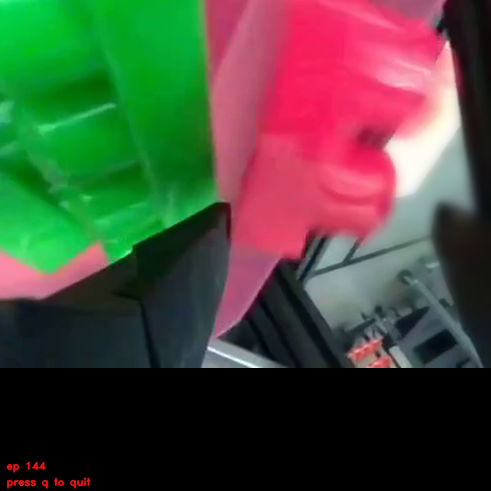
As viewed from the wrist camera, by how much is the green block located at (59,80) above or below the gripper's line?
Looks like 0.040 metres up.
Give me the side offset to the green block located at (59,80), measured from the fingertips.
Something like 0.056 metres to the left.
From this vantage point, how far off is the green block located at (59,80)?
0.078 metres from the camera.
